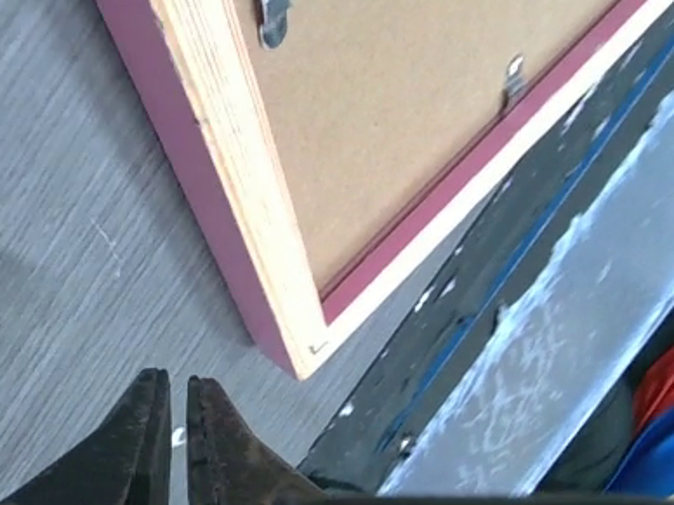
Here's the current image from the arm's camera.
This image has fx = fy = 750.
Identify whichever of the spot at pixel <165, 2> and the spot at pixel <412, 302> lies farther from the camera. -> spot at pixel <412, 302>
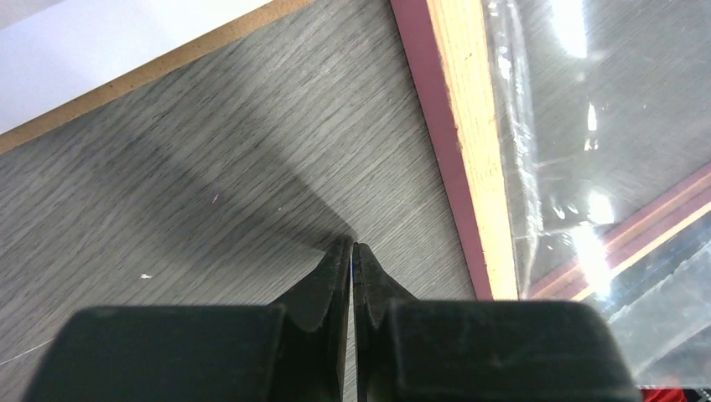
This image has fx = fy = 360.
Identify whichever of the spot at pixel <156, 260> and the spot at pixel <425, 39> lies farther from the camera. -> spot at pixel <156, 260>
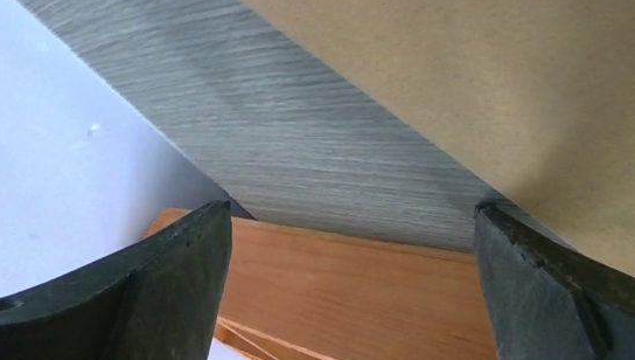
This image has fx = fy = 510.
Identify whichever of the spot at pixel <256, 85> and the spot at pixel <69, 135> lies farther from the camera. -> spot at pixel <69, 135>
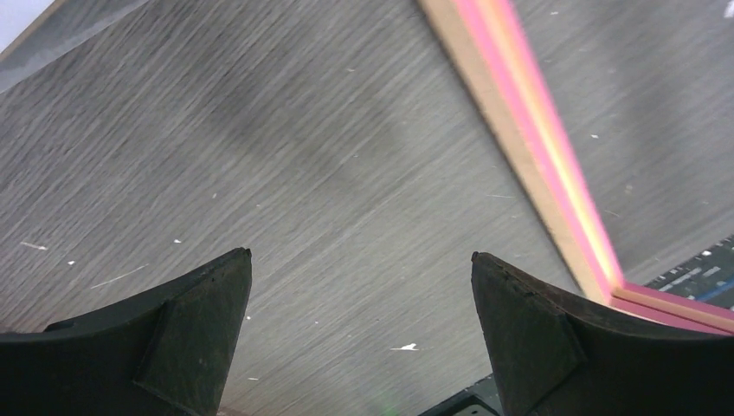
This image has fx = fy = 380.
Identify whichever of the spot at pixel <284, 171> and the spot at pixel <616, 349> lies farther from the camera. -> spot at pixel <284, 171>
